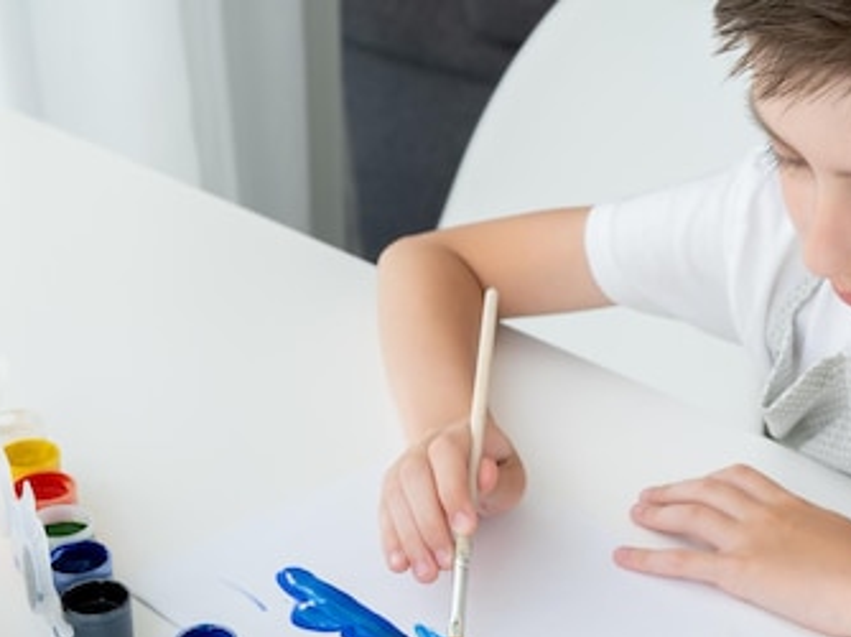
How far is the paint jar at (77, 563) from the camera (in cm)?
93.6
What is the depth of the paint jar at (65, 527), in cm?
98.0
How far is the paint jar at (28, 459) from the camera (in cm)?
103.3
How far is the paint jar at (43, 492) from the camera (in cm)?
99.8
